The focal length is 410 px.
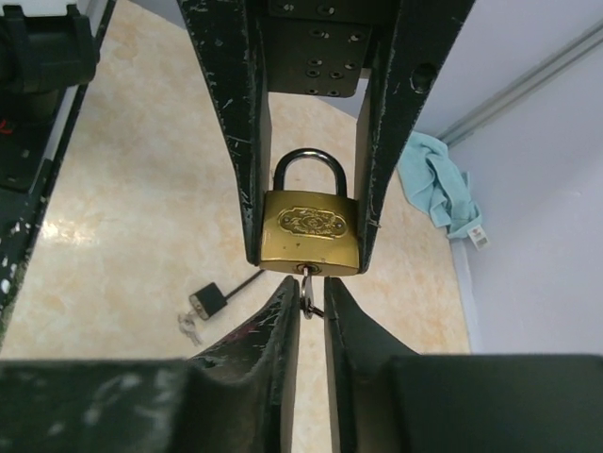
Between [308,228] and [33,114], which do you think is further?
[33,114]

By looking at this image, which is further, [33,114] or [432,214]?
[432,214]

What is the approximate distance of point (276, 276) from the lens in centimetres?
56.7

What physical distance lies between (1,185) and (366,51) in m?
0.419

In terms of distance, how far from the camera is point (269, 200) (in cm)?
15.6

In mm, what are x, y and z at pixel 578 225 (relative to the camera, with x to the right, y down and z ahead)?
(485, -3, 679)

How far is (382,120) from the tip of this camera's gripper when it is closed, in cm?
6.3

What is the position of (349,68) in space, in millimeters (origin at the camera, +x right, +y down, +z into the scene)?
(19, -63, 163)

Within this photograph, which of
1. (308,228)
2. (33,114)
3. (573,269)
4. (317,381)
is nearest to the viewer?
(308,228)

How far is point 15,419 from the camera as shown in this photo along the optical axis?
0.104ft

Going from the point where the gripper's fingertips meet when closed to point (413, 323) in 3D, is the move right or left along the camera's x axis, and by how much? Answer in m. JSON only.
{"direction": "right", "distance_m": 0.188}

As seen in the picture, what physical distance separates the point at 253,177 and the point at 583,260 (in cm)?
71.6

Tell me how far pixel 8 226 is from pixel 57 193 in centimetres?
5.8

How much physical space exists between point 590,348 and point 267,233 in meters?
0.679

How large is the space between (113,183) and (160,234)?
8.0 centimetres

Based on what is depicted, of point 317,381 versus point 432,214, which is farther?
point 432,214

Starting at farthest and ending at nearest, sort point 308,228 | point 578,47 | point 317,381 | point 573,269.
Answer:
point 578,47 → point 573,269 → point 317,381 → point 308,228

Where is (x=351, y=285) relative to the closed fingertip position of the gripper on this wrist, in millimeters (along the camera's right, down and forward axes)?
(76, 72, 493)

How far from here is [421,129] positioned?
37.56 inches

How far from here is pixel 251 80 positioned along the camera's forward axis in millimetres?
127

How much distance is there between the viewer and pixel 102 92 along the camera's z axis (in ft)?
1.749

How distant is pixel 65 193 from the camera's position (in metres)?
0.456

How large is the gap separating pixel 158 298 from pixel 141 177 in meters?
0.154

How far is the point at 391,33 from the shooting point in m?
0.117

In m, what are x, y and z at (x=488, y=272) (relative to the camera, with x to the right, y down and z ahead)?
(0.381, 0.093, 0.806)

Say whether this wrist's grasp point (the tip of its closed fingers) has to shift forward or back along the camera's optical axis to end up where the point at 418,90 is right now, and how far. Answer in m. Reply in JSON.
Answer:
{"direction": "back", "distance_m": 0.024}

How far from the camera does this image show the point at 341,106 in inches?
33.27
